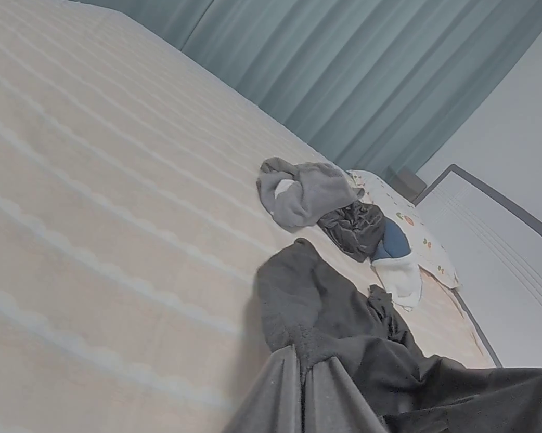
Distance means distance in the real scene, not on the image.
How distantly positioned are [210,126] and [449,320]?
0.870 metres

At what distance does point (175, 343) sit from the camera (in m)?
0.212

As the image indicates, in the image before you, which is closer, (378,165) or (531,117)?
(531,117)

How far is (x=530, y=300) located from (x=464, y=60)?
1.500m

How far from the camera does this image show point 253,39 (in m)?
1.387

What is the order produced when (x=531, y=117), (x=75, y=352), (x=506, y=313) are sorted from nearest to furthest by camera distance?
(x=75, y=352) < (x=506, y=313) < (x=531, y=117)

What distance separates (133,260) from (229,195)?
0.231 metres

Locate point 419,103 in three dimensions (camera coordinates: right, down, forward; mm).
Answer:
(932, -730, 1478)

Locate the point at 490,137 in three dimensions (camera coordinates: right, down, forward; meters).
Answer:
(1.218, -0.451, 1.182)

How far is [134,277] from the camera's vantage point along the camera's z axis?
23.5 centimetres

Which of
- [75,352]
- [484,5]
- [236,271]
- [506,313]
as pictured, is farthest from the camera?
[484,5]

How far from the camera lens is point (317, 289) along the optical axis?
34.7 cm

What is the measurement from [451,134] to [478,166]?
0.473 meters

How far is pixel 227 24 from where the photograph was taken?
1356 mm

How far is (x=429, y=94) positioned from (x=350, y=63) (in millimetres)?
555

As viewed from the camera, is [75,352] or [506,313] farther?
[506,313]

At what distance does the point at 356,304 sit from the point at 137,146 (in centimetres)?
41.0

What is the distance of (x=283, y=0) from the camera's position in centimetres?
126.9

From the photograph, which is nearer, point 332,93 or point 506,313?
point 506,313

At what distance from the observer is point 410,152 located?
1649 millimetres

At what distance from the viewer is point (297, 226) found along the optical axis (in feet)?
1.732

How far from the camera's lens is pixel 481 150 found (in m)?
1.204

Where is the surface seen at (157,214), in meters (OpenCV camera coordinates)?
(-0.135, -0.002, 0.313)
